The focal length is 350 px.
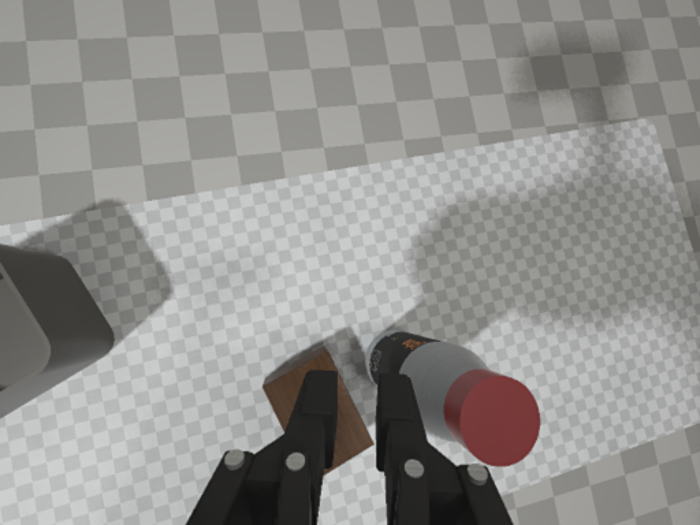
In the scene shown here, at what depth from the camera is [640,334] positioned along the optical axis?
28.2 centimetres

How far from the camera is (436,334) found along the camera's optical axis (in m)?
0.255

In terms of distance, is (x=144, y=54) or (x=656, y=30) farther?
(x=656, y=30)

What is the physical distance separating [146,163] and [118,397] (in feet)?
0.497

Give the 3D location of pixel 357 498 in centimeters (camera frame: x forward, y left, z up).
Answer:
(23.4, -0.5, -15.6)

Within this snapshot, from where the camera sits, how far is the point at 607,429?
268mm

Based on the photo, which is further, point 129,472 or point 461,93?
point 461,93

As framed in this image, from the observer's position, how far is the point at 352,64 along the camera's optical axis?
269 mm

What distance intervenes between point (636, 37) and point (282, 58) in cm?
31.6

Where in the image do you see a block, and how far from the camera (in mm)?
(347,414), 212 mm

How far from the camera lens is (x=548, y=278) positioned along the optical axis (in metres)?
0.274

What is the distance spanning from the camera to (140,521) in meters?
0.212

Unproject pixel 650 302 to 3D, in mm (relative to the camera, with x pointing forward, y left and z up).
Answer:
(286, -244, -33)

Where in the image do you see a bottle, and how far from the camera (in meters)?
[461,395], 0.123 meters

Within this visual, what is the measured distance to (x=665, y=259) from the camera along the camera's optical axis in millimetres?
294

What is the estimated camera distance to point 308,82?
10.31 inches

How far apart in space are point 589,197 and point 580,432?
0.184m

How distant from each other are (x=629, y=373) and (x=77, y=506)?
0.391 metres

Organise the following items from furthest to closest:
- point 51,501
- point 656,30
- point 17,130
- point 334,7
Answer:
point 656,30
point 334,7
point 17,130
point 51,501
